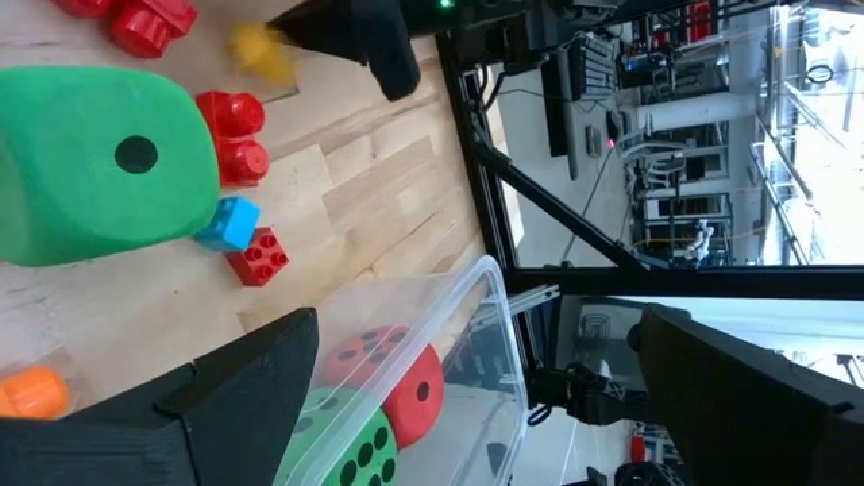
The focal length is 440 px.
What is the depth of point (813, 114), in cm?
420.3
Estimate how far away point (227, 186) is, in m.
0.31
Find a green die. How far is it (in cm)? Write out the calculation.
Pixel: (110, 168)
Opposite edges: (109, 68), (109, 253)
Span in the image = 253 - 68 = 185 px
Physical span: about 7.9 cm
Depth = focal length * physical span / span in the image = 440 * 7.9 / 185 = 18.8 cm
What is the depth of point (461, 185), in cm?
63.5
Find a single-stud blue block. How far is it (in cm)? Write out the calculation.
Pixel: (226, 235)
Opposite edges: (217, 250), (243, 198)
Span in the image = sqrt((243 - 217)^2 + (250 - 198)^2) = 58 px
Physical span: about 3.9 cm
Depth = focal length * physical span / span in the image = 440 * 3.9 / 58 = 29.6 cm
